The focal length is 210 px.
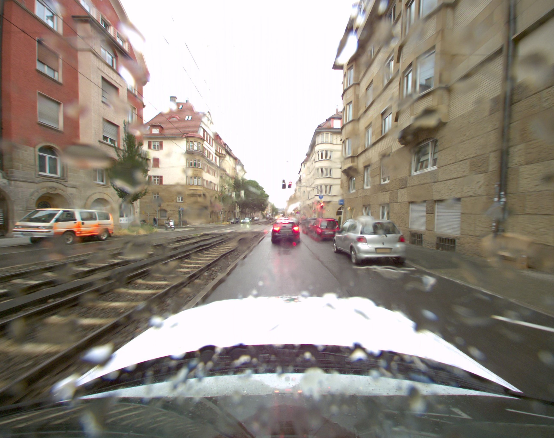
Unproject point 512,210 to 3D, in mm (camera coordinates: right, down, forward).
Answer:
(6841, -209, 6116)

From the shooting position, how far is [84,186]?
1685 centimetres

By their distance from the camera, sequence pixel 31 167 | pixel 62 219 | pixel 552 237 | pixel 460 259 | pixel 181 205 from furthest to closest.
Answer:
pixel 181 205 → pixel 31 167 → pixel 62 219 → pixel 460 259 → pixel 552 237

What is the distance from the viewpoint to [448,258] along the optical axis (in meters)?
7.26

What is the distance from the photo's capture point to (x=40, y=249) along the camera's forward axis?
981 centimetres

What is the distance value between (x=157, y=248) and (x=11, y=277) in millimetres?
5740

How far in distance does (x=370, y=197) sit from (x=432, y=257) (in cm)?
933

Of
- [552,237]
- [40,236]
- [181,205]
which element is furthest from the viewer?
[181,205]

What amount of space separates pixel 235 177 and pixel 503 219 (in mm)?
61013

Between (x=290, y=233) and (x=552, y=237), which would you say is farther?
(x=290, y=233)

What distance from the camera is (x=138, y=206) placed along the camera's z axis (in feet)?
76.4

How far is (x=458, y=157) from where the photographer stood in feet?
26.4

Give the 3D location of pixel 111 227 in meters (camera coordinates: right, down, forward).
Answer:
(-11.47, 0.65, 14.06)

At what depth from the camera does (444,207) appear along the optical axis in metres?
8.87

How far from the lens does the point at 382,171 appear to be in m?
14.6

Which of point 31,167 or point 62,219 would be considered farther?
point 31,167

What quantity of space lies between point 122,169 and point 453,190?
68.8 ft

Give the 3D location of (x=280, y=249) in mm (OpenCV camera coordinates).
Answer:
(-6, 1528, 10135)

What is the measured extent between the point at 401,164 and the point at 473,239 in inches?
235

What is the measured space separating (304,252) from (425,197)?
21.0 feet

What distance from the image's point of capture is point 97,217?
1297 cm

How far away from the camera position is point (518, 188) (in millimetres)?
5985

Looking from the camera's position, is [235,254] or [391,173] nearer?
[235,254]
